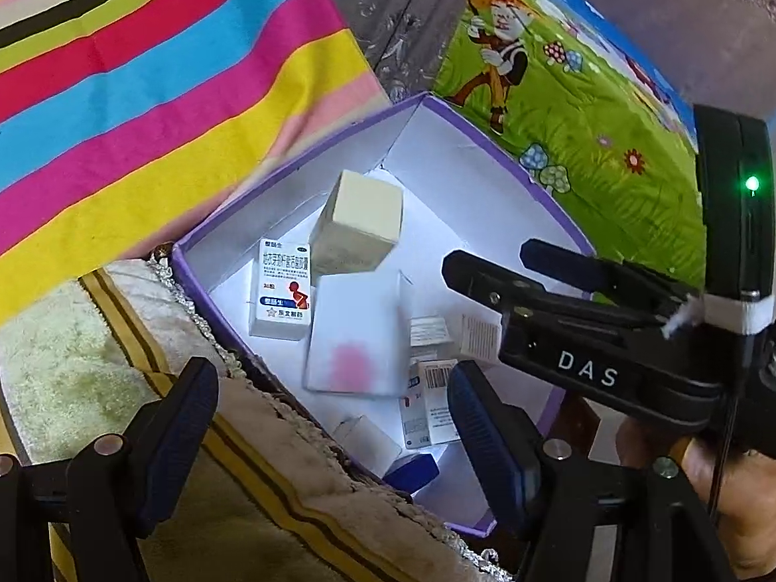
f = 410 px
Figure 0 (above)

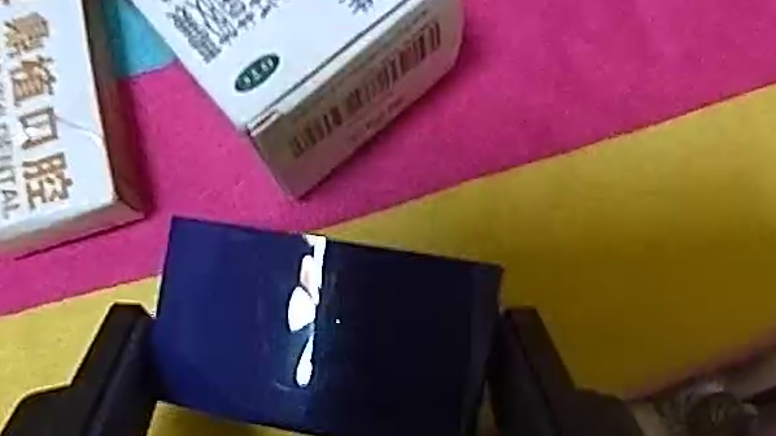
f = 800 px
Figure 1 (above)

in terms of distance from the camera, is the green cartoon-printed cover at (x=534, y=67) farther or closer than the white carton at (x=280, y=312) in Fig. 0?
farther
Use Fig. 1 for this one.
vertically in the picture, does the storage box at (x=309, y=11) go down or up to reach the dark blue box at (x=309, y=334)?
down
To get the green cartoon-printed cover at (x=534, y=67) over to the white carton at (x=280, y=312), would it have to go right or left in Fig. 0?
left
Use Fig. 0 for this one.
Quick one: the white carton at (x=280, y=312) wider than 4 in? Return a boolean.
false
